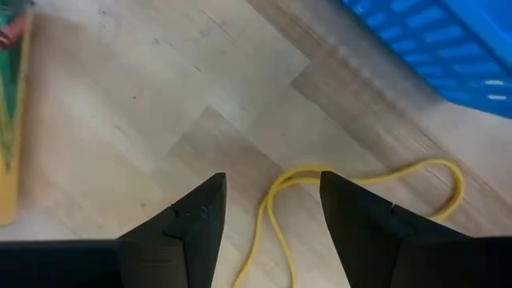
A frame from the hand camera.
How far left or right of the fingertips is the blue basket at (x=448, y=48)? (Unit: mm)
46 right
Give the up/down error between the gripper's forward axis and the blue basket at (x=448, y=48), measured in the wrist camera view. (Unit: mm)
55 up
